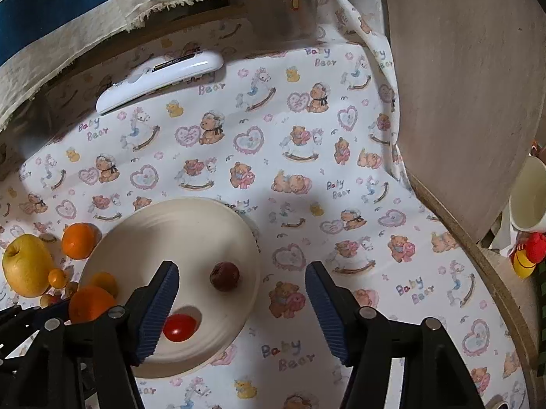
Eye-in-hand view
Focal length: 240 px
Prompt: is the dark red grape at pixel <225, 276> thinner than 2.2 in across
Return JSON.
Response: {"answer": true}

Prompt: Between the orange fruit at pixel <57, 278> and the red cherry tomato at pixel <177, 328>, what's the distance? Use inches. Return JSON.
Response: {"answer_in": 7.8}

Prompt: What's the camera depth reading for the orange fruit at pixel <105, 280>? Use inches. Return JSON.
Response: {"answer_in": 8.1}

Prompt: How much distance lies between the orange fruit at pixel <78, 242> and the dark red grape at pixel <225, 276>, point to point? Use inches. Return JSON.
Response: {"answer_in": 8.2}

